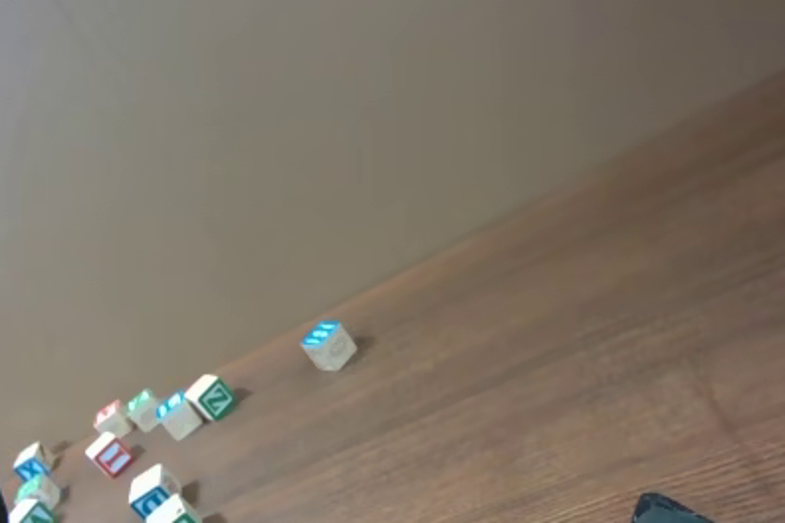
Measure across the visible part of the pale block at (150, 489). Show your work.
Physical span ≈ 3.5 cm
Opposite edges: (131, 504), (169, 476)
Span in pixels = √((169 - 131)² + (504 - 476)²) = 47 px
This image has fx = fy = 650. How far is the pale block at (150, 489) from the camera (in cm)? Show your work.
Distance from the camera = focal length × physical span / span in pixels = 650 × 3.5 / 47 = 48.4 cm
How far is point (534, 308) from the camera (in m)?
0.46
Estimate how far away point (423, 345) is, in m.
0.50
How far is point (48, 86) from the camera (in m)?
0.58
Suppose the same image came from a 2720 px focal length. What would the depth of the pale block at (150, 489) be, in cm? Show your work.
Distance from the camera = focal length × physical span / span in pixels = 2720 × 3.5 / 47 = 202.6 cm
